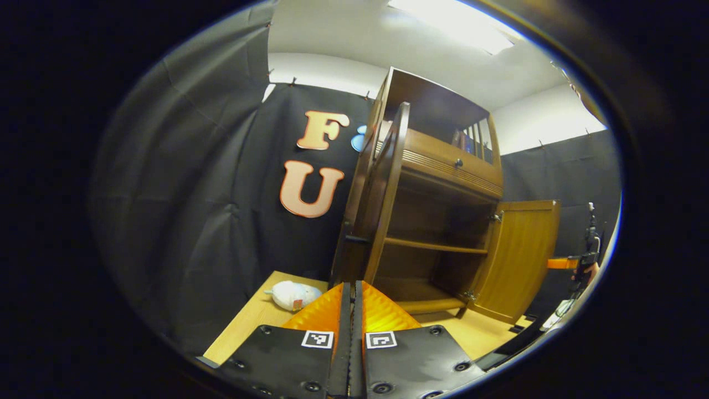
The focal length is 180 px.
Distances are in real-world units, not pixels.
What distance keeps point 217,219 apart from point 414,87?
1221 millimetres

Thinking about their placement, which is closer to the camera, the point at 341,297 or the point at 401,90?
the point at 341,297

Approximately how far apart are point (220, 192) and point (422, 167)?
0.902m

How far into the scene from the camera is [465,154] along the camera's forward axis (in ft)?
1.718

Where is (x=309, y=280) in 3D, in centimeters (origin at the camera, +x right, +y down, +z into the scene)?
(-23.1, 47.1, 84.0)

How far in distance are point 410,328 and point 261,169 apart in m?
1.032

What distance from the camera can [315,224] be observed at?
0.912m

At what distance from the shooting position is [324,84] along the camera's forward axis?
1.019 metres

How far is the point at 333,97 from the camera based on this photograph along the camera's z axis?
98.4 centimetres

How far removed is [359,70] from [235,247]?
1662mm

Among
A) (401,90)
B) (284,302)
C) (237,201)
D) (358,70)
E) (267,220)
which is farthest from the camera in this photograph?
(358,70)

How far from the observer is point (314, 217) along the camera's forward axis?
0.910 metres

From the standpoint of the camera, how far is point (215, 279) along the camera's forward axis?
63.2 cm

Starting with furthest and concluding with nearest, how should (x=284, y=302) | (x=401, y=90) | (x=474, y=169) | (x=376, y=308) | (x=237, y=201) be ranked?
(x=237, y=201), (x=401, y=90), (x=474, y=169), (x=284, y=302), (x=376, y=308)

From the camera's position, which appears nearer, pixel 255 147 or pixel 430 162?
pixel 430 162

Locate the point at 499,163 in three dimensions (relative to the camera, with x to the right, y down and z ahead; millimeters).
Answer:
(632, -191, 555)

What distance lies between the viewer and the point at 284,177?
900 mm

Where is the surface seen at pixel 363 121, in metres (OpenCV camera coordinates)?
(0.059, -0.553, 0.974)

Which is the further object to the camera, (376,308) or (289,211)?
(289,211)

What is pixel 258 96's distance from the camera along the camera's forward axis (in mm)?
805

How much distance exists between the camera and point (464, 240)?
699mm

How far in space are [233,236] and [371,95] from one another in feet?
4.469

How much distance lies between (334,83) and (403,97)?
60.6cm
